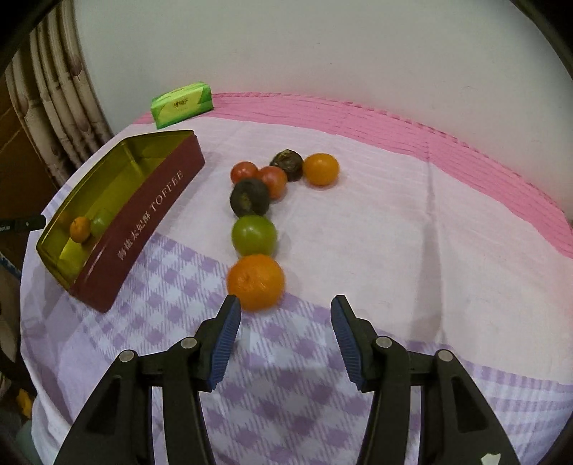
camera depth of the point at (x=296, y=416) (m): 0.11
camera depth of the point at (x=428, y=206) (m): 0.20
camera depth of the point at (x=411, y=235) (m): 0.18
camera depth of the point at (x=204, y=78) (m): 0.44
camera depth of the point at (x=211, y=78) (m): 0.43
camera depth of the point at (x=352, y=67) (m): 0.30
